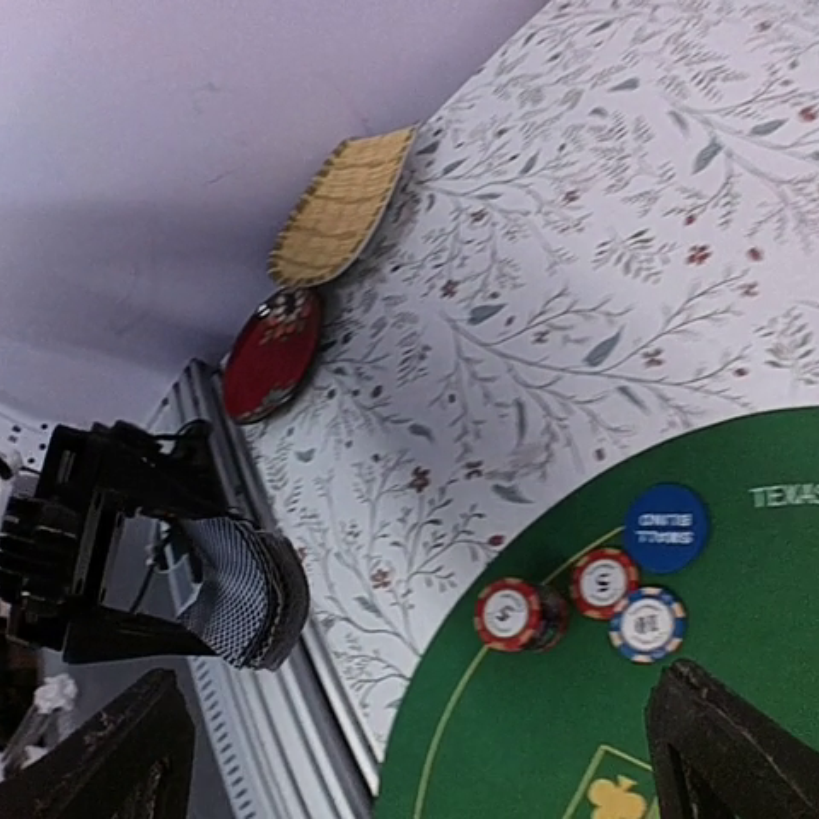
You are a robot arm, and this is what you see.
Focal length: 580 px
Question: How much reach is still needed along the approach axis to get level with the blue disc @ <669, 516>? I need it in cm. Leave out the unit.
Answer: 17.4

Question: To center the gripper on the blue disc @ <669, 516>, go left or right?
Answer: right

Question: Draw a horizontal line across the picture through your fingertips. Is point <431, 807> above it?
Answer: no

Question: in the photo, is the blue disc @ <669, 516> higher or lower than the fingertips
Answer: higher

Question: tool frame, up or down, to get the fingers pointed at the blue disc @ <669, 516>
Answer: down

